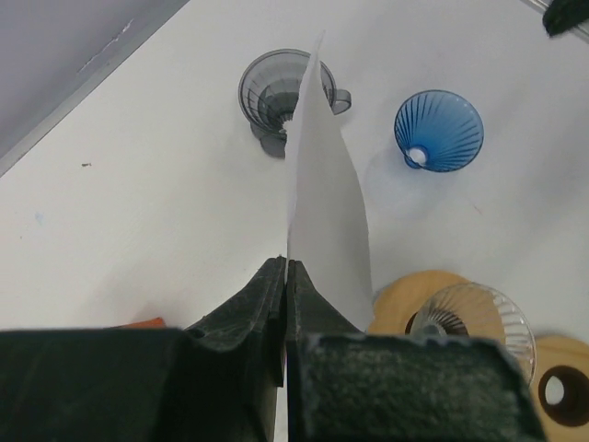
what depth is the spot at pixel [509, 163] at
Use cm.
45.8 cm.
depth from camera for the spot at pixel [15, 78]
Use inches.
16.6 in.
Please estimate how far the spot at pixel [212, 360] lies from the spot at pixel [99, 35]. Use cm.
56.3 cm.
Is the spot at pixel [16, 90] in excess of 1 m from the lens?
No.
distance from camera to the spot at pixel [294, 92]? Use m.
0.435 m.
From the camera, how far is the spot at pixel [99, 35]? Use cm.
47.1 cm.
